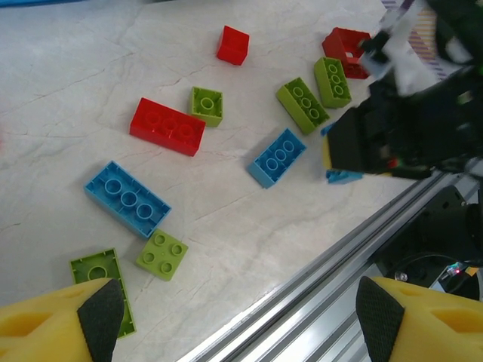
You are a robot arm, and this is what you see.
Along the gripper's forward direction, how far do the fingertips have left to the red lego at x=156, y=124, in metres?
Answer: 0.198
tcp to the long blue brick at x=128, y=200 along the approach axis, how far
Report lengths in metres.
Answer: 0.143
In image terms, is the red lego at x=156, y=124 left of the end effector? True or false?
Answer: true
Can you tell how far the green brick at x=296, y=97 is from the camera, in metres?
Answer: 0.348
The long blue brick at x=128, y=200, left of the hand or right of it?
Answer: left
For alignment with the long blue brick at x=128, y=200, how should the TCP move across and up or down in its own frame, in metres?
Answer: 0.089 left, then 0.047 down
